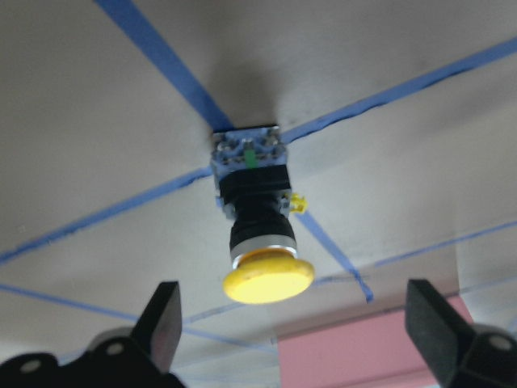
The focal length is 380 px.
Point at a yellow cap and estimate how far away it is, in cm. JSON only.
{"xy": [270, 276], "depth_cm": 14.7}
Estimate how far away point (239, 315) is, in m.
0.48
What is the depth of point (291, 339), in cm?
61.8
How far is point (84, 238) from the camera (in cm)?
25.3
